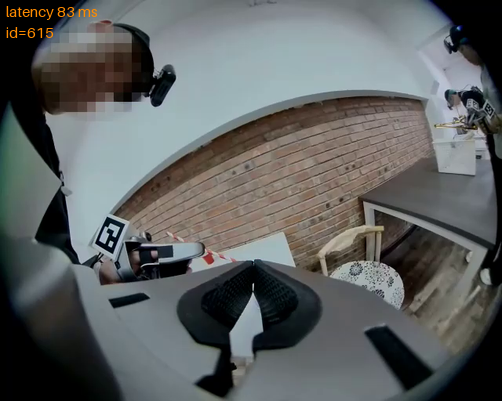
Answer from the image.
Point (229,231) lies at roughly 78.9 cm from the camera.
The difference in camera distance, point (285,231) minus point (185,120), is 23.4 cm.
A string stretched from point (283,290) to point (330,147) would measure 85.5 cm.
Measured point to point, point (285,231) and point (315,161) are 49.2 cm apart.
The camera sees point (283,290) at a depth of 7.1 cm.
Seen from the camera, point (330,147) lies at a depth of 64.9 cm.
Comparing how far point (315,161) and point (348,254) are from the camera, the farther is point (348,254).
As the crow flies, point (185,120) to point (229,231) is 74.5 cm.
